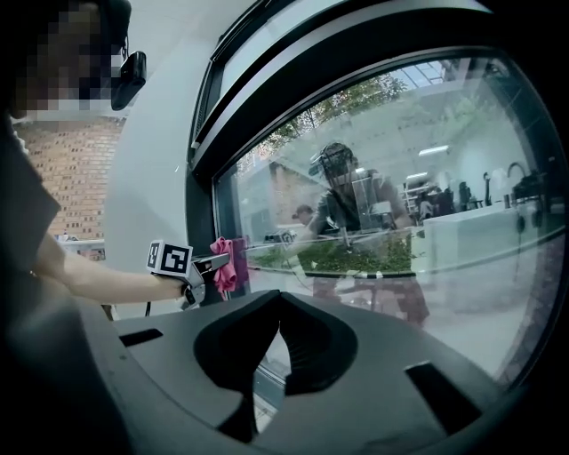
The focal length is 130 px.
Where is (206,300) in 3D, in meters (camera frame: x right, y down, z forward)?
(-0.272, 0.273, 0.405)

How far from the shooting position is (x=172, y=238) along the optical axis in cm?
36.5

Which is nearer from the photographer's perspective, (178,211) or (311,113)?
(311,113)

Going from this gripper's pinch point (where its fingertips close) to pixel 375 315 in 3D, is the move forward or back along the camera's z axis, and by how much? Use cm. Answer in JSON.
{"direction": "back", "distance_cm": 4.9}

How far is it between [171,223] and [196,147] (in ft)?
0.909

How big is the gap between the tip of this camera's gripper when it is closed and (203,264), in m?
0.260

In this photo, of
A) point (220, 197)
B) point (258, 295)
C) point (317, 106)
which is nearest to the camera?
point (258, 295)

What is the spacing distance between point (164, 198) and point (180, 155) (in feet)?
0.573

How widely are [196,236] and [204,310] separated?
0.435 metres

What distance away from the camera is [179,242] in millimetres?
382

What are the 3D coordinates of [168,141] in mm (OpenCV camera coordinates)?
(-422, -308, 357)

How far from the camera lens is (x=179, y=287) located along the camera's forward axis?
0.769 feet

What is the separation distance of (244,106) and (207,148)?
0.168 metres

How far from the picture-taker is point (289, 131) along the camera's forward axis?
280mm

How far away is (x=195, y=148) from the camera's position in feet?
1.327

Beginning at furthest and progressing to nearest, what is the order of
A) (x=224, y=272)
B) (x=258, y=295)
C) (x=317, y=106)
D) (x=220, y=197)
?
(x=220, y=197), (x=224, y=272), (x=317, y=106), (x=258, y=295)

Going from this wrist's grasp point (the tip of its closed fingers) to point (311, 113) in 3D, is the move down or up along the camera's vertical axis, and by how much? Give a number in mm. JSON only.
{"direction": "up", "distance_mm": 287}

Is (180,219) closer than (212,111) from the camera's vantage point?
No

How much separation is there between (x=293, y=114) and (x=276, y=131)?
0.212ft

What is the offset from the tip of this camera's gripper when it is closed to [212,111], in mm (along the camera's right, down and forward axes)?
(-178, -354, 161)

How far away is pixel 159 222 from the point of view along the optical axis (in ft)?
1.111

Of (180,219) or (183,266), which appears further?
(180,219)

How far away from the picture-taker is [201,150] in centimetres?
34.3

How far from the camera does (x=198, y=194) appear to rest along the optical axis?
1.421 feet

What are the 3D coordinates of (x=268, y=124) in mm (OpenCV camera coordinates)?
(-31, -229, 265)

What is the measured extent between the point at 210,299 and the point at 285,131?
57.8 centimetres

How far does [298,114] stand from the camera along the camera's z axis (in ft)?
0.783
